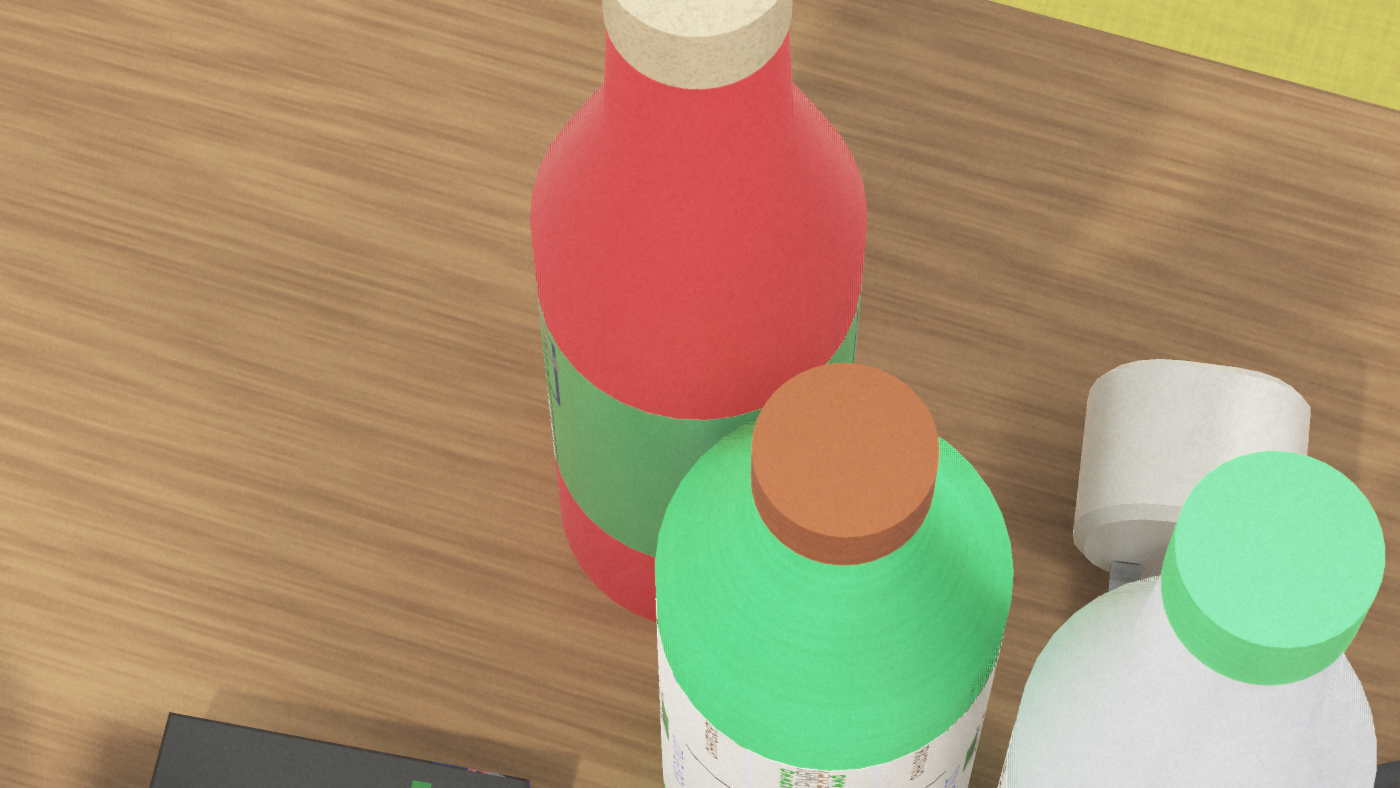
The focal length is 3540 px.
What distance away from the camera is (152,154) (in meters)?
0.788

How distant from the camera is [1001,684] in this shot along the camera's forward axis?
0.740 metres

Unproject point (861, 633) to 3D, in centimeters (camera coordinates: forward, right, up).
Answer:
(58.7, 2.7, -4.0)

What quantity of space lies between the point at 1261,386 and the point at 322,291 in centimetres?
20.5

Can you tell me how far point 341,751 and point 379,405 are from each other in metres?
0.091

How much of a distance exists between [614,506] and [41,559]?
137 millimetres

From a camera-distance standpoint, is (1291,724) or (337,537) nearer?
(1291,724)

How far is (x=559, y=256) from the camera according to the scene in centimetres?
61.7

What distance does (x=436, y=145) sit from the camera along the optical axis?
31.06 inches

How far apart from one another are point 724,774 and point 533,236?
0.104 meters

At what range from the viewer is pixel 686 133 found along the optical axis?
1.862 feet

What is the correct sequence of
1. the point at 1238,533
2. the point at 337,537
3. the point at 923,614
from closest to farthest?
the point at 1238,533, the point at 923,614, the point at 337,537

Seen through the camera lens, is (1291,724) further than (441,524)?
No

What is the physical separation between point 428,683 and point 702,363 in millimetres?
151

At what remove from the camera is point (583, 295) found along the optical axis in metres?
0.615

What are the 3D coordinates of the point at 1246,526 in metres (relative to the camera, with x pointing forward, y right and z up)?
(0.507, 0.078, -0.019)

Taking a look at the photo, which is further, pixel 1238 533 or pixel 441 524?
pixel 441 524

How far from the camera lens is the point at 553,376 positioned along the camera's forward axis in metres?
0.665

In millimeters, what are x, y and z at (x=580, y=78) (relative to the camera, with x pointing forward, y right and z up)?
(795, -27, 71)

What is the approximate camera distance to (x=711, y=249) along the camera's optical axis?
1.955ft

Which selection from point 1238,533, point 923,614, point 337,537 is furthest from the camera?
point 337,537

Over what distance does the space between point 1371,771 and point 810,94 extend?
0.853 feet

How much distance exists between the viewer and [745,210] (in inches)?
23.28
